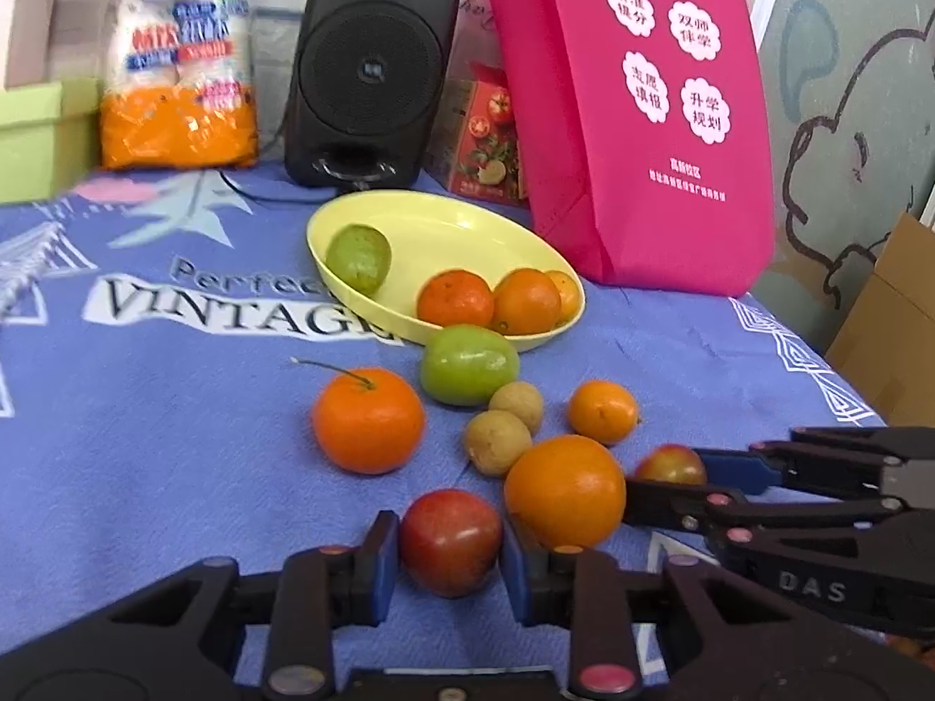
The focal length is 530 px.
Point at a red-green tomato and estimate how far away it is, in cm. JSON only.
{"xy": [670, 465], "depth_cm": 19.5}
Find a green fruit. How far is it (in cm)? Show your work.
Location: (467, 363)
Endpoints: (421, 359), (519, 373)
Span in the image = √((519 − 421)² + (373 − 359)²) = 99 px
Real span ≈ 4.4 cm
Depth = focal length × real span / span in the image = 530 × 4.4 / 99 = 23.6 cm
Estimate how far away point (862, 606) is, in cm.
9.9
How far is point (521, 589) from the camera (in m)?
0.107
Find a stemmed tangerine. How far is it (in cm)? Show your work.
Location: (368, 419)
Endpoints: (310, 413), (423, 427)
Span in the image = √((423 − 310)² + (427 − 413)²) = 114 px
Real span ≈ 4.2 cm
Depth = focal length × real span / span in the image = 530 × 4.2 / 114 = 19.5 cm
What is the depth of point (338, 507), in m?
0.179
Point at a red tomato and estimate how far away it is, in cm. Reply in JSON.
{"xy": [450, 550], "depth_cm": 13.9}
